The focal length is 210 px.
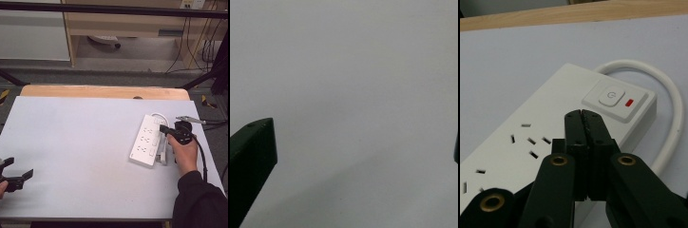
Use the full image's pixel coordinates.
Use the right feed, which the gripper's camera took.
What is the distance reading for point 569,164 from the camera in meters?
0.07

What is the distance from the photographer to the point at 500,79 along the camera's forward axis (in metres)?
0.24

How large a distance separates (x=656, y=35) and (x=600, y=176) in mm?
190

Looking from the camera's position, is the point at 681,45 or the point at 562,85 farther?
the point at 681,45

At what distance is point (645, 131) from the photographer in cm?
15.1

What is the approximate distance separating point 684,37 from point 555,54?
13.3cm

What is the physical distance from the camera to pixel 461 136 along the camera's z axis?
0.20 meters

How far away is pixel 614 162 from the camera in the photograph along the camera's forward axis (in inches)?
2.72

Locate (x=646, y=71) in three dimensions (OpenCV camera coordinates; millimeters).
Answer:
(64, -37, 185)

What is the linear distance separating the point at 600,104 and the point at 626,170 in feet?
0.27

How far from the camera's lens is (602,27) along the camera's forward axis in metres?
0.25

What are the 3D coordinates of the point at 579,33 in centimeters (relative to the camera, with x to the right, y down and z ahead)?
(0.6, -9.8, 25.4)

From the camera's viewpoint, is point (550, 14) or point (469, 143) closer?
point (469, 143)

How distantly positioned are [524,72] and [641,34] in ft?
0.44

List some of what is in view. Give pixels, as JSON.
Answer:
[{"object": "white cord", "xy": [674, 95]}]

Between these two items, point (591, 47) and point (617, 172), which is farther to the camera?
point (591, 47)

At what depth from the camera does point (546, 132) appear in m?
0.14

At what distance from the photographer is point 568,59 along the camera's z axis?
228 millimetres
